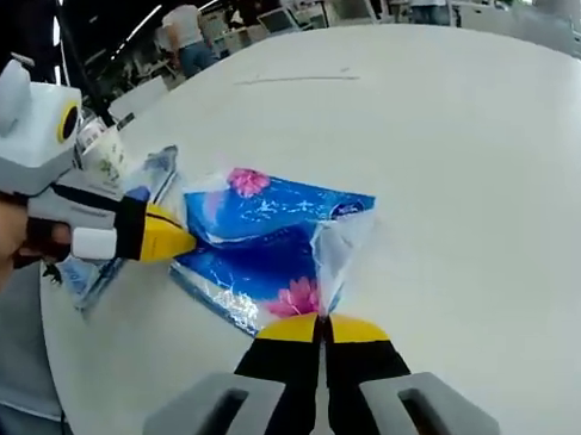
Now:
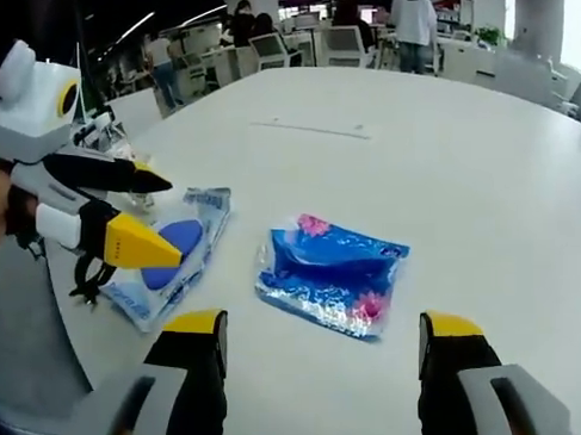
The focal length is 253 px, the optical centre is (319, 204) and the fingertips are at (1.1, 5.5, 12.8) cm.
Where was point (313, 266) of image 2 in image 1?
[223, 243]
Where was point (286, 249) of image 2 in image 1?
[197, 221]
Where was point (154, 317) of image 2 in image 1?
[87, 291]
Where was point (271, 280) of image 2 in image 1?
[186, 256]
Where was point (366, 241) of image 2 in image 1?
[317, 195]
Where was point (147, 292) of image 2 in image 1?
[92, 267]
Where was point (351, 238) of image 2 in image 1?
[293, 195]
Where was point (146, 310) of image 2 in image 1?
[84, 285]
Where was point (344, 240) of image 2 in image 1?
[278, 200]
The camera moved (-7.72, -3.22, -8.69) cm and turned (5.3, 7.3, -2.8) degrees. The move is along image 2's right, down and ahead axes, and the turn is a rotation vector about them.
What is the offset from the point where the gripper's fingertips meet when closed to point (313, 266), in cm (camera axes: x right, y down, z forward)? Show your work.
Same point in image 1: (223, 243)
Lens distortion: small
With the camera's turn undone = (223, 243) rotated by (-5.3, -7.3, 2.8) degrees = (179, 265)
Parallax in x = 179 - 313 = -134 px
Pixels from centre = 179 - 319 = -140 px
Depth = (focal length × move right - pixels from centre × move ahead) / parallax = (253 × (-7.72) - (-140) × (-8.69)) / (-134) = (-1953.16 - 1216.6) / (-134) = -3169.76 / (-134) = 23.7 cm
Right of the camera ≈ -0.6 cm
Down from the camera ≈ 6.0 cm
Offset = (right, down, depth) - fingertips = (-0.6, 6.0, 23.7) - (1.1, 5.5, 12.8) = (-1.7, 0.5, 10.9) cm
Is that point where the fingertips would close? no
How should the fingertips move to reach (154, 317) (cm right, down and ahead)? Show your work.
Same point in image 1: (87, 291)
Lens distortion: too large to triangulate
Depth by eye ≈ 20.8 cm
Right of the camera ≈ -17.7 cm
Down from the camera ≈ 12.2 cm
Offset = (right, down, depth) - fingertips = (-17.7, 12.2, 20.8) - (1.1, 5.5, 12.8) = (-18.8, 6.7, 8.0) cm
Is that point where the fingertips would close? no
